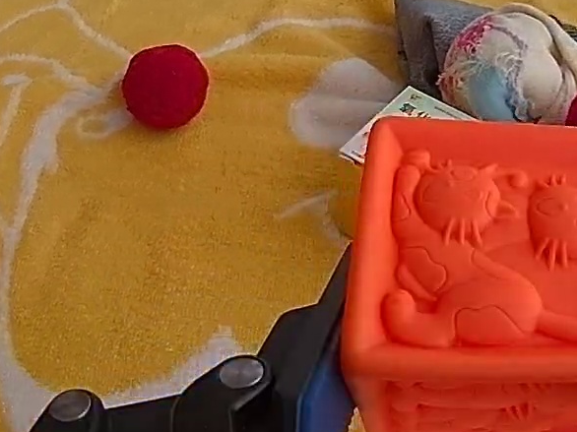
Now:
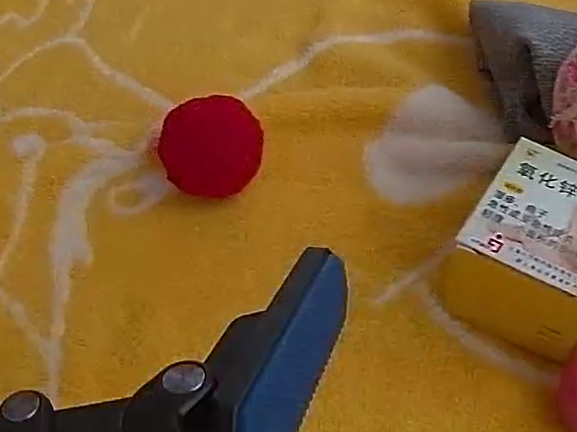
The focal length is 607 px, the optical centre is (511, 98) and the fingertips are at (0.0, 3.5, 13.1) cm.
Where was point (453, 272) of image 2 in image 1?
[348, 199]
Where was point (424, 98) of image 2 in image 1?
[346, 68]
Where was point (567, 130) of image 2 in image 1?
[448, 84]
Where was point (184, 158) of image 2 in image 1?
[141, 92]
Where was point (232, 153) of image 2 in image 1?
[181, 91]
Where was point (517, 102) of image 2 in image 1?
[420, 73]
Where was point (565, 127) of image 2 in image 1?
[447, 82]
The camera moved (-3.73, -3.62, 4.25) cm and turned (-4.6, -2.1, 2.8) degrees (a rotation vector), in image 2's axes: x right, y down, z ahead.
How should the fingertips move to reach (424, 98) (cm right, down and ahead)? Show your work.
In image 1: (346, 68)
Lens distortion: small
With the camera's turn undone = (346, 68) rotated by (4.6, 2.1, -2.8) degrees = (366, 27)
Parallax in y = 27 - 98 = -71 px
Pixels from centre = 27 - 98 = -71 px
Depth = (focal length * move down - pixels from centre * move ahead) / parallax = (607 * (-3.62) - (-71) * 4.25) / (-71) = (-2197.34 - (-301.75)) / (-71) = -1895.59 / (-71) = 26.7 cm
Right of the camera = (x - centre x) * depth / focal length = (424 - 511) * 26.7 / 607 = -3.8 cm
Down from the camera = (y - centre y) * depth / focal length = (98 - 98) * 26.7 / 607 = 0.0 cm
From the fingertips = (right, down, depth) - fingertips = (-3.8, 0.0, 26.7) - (0.0, 3.5, 13.1) = (-3.8, -3.5, 13.6) cm
Between the fingers? no
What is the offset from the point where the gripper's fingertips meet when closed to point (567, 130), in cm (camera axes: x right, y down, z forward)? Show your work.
In image 1: (448, 84)
Lens distortion: small
With the camera's turn undone = (448, 84) rotated by (4.6, 2.1, -2.8) degrees = (468, 38)
Parallax in x = 468 - 567 = -99 px
Pixels from centre = 468 - 511 = -43 px
Depth = (focal length * move right - pixels from centre * move ahead) / parallax = (607 * (-3.73) - (-43) * 4.25) / (-99) = (-2264.11 - (-182.75)) / (-99) = -2081.36 / (-99) = 21.0 cm
Right of the camera = (x - centre x) * depth / focal length = (567 - 511) * 21.0 / 607 = 1.9 cm
Down from the camera = (y - centre y) * depth / focal length = (130 - 98) * 21.0 / 607 = 1.1 cm
From the fingertips = (right, down, depth) - fingertips = (1.9, 1.1, 21.0) - (0.0, 3.5, 13.1) = (1.9, -2.4, 7.9) cm
Between the fingers? no
